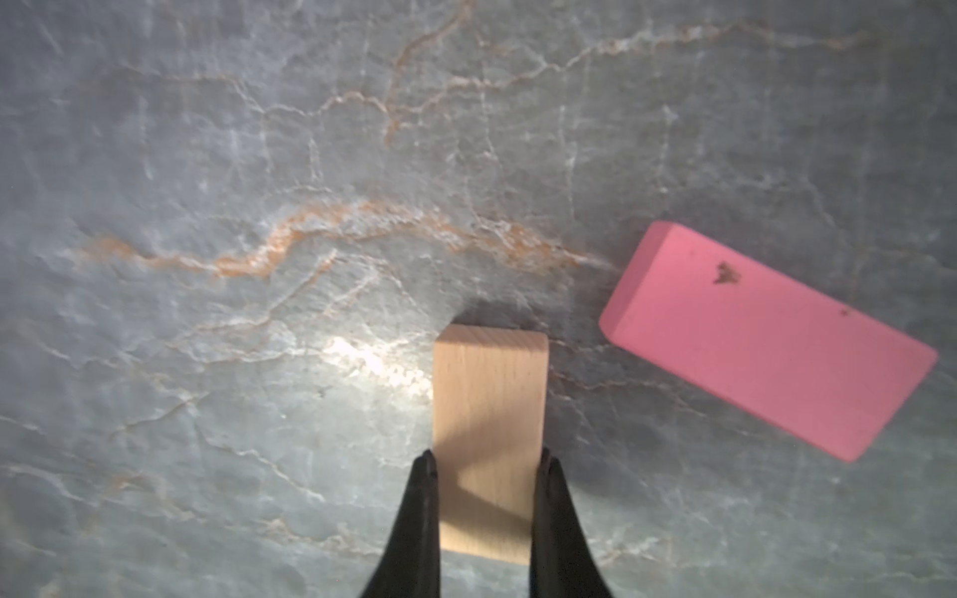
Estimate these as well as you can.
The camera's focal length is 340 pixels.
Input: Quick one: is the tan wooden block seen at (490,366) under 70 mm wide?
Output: yes
